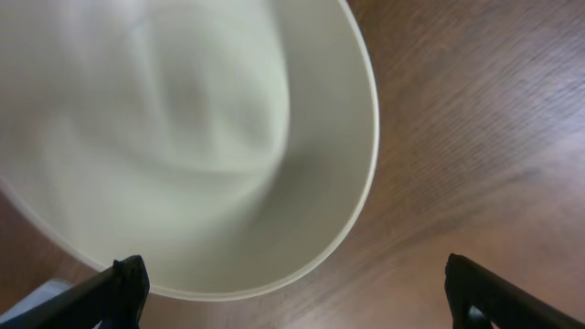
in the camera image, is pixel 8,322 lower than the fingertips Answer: Yes.
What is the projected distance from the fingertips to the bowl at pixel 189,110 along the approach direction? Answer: To be level with the bowl at pixel 189,110, the gripper must still advance 100 mm.
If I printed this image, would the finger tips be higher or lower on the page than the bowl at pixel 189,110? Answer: The finger tips are lower in the image.
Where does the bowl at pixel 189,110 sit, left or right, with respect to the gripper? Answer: With the gripper as reference, the bowl at pixel 189,110 sits to the left.
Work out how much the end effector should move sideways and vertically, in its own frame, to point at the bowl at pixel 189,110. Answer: The alignment correction needed for the bowl at pixel 189,110 in the gripper frame is 60 mm to the left and 27 mm up.
